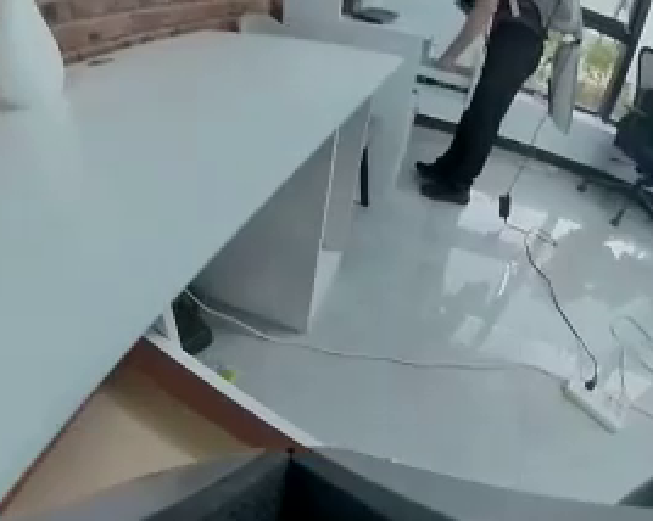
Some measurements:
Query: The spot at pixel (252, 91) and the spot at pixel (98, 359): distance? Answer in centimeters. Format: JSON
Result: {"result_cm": 45.0}
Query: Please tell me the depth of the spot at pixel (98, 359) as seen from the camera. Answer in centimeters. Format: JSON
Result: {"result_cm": 15.9}
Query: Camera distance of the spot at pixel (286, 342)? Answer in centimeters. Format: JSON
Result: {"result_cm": 105.0}
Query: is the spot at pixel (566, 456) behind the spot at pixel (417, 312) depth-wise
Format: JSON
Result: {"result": false}
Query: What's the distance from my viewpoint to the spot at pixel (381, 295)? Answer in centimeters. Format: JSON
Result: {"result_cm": 125.1}
